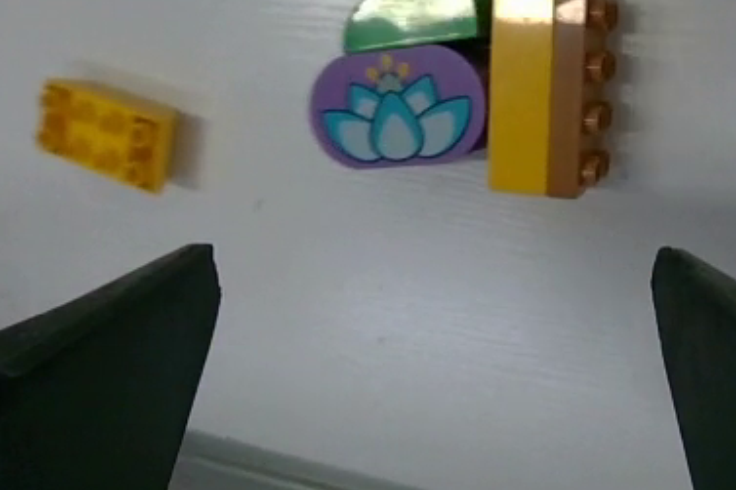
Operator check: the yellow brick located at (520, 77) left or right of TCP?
right

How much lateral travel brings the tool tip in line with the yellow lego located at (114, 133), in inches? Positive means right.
-5.3

